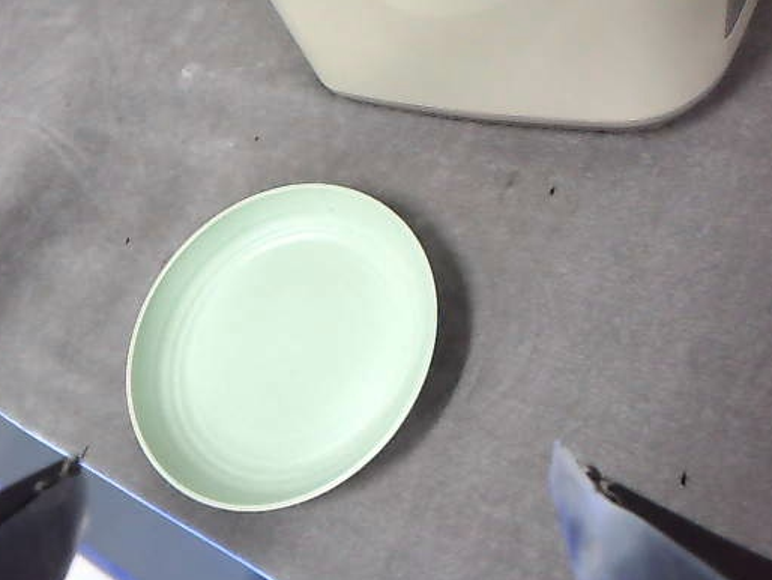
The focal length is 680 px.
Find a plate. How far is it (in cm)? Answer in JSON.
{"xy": [281, 344], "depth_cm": 40.6}
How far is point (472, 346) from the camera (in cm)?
36.3
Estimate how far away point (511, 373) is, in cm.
34.8
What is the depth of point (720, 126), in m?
0.349
